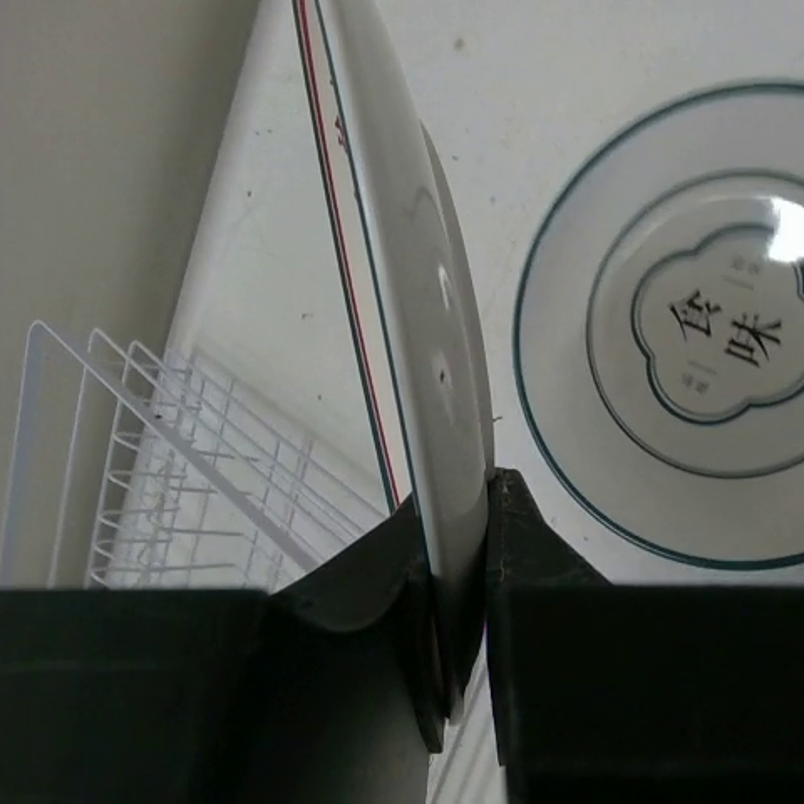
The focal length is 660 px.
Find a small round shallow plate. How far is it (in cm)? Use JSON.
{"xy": [759, 334], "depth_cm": 27.6}
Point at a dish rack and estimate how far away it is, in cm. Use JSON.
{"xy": [216, 493], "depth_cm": 53.8}
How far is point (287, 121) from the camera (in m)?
0.477
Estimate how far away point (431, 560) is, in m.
0.099
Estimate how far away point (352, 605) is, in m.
0.073
